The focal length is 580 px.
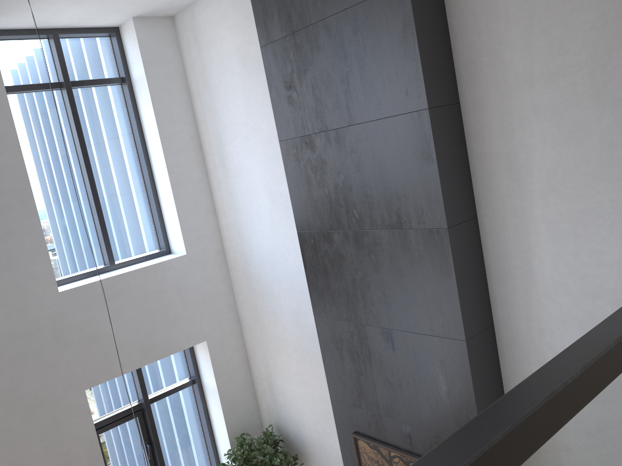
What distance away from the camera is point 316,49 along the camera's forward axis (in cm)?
406

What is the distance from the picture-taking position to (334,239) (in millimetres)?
4414

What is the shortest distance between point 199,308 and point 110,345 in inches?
38.4

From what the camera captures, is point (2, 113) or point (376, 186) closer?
point (376, 186)

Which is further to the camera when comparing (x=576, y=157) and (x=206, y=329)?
(x=206, y=329)

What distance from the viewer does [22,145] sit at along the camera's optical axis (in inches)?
216

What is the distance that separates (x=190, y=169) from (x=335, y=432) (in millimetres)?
3005

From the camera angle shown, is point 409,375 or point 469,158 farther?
point 409,375

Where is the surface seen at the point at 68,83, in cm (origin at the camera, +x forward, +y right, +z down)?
(563, -234, -145)

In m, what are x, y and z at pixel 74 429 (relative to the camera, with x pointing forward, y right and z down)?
(5.30, -2.16, 1.79)

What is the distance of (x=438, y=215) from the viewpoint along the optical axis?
11.9ft

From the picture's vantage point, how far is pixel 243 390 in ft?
21.2

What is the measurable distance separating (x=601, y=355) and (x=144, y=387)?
5.91 metres

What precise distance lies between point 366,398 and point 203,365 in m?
2.43

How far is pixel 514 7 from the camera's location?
129 inches

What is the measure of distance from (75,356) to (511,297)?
3.85 m

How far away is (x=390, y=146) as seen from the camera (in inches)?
148

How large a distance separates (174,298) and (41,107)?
226 cm

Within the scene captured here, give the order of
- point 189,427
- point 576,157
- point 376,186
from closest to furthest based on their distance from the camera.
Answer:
1. point 576,157
2. point 376,186
3. point 189,427

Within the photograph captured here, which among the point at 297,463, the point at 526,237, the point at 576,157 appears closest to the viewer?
the point at 576,157

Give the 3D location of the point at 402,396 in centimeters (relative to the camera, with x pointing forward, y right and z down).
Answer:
(426, 67, 120)

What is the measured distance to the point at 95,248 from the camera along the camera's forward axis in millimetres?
5903

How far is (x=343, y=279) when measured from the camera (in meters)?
4.44
